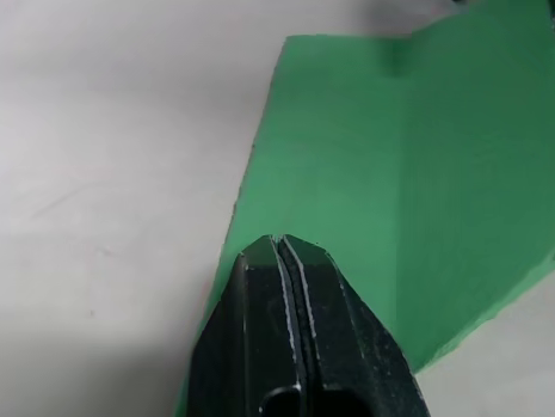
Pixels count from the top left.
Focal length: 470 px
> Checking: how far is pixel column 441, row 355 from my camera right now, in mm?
87 millimetres
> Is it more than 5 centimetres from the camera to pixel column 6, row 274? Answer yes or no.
yes
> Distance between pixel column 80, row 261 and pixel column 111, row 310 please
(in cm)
1.6 centimetres
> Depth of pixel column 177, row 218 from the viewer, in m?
0.114 metres
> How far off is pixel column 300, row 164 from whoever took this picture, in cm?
12.3 centimetres
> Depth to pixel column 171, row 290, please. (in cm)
10.3 centimetres
